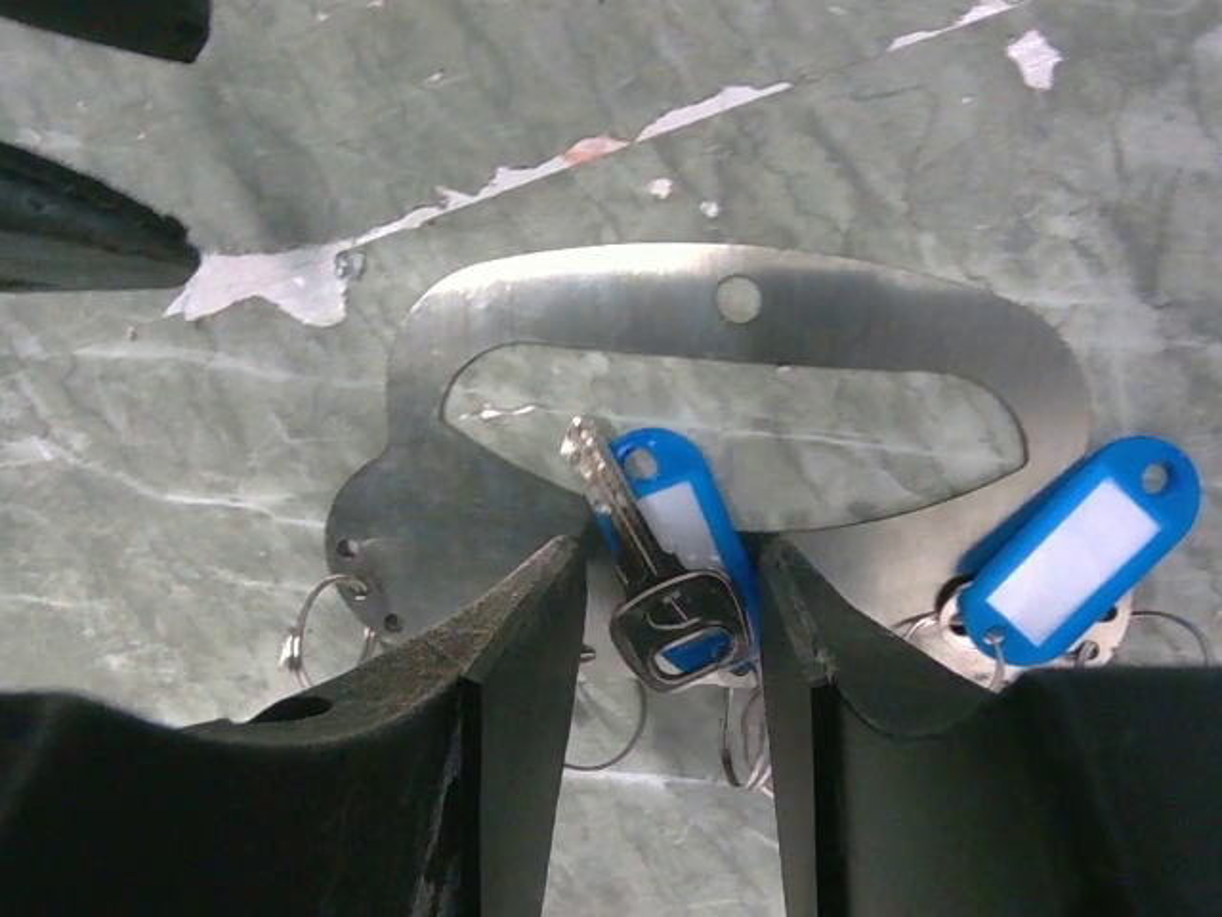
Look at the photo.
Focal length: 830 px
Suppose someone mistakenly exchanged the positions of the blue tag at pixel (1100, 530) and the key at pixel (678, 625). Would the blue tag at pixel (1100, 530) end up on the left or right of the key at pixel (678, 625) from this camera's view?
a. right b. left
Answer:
b. left
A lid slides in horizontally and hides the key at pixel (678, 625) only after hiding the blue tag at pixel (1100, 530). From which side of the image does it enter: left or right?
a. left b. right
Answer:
b. right
